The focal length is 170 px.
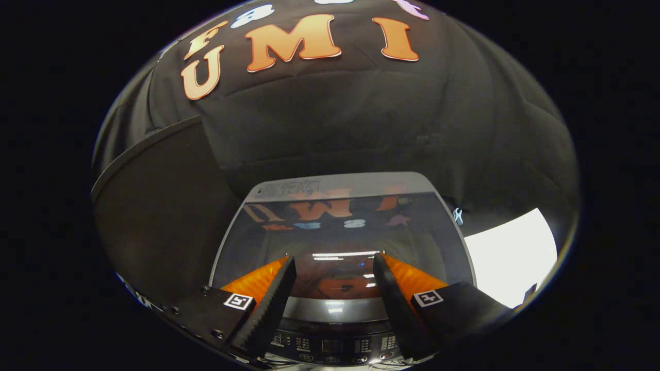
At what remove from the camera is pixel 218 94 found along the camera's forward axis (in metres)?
0.495

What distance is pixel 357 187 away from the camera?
0.307 metres

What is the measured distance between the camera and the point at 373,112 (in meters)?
0.604

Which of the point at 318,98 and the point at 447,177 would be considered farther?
the point at 447,177

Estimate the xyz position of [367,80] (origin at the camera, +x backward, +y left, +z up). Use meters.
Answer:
(-0.513, -0.132, 0.491)

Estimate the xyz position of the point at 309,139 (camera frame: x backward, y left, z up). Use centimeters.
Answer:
(-67.8, 10.7, 24.1)

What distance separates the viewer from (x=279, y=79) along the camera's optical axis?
0.498m

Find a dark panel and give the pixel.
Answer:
(154, 206)

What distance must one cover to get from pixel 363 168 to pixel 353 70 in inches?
20.39

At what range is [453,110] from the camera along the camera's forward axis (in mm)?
563

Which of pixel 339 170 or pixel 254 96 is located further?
pixel 339 170

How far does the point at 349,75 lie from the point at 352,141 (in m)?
0.336

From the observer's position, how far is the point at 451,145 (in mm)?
692

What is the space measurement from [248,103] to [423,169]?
93.0cm

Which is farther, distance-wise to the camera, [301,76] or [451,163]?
[451,163]

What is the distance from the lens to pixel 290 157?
732 millimetres

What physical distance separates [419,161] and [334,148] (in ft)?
1.434

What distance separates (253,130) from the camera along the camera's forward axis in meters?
0.640
